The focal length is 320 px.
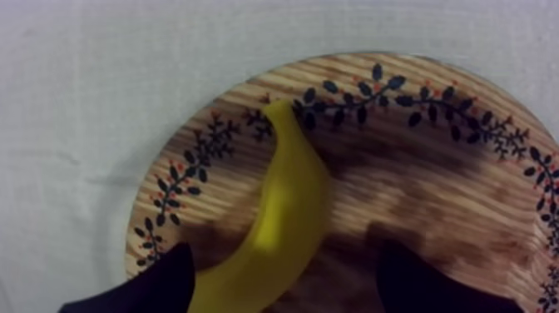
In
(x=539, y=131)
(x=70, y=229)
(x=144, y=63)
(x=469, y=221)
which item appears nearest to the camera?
(x=539, y=131)

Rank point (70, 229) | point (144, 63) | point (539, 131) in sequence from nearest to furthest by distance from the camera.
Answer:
point (539, 131), point (144, 63), point (70, 229)

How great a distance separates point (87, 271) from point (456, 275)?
30.4cm

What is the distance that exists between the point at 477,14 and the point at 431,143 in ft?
0.264

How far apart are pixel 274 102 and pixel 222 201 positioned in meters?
0.064

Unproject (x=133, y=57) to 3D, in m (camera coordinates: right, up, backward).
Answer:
(-0.097, 0.068, -0.192)

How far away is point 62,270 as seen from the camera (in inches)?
10.34

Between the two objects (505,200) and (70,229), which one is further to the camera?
(70,229)

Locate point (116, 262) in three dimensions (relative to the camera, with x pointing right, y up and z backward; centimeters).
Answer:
(-13.8, -8.8, -23.8)

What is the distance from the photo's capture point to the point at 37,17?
0.204 metres

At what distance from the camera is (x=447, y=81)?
14.1 cm

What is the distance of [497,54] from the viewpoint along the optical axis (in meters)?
0.143

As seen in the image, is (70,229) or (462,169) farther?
(70,229)

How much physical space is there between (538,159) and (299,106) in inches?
5.52

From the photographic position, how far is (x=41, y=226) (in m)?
0.255

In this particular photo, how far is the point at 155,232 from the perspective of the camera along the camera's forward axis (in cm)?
19.2

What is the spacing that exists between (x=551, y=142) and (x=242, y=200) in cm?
18.2

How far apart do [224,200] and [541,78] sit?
20.3 cm

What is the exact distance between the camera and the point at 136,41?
18.8 centimetres

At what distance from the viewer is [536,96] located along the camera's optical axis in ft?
0.465

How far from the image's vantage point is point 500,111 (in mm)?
138

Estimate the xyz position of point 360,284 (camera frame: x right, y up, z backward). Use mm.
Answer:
(50, -76, -182)

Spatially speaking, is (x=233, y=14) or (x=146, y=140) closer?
(x=233, y=14)
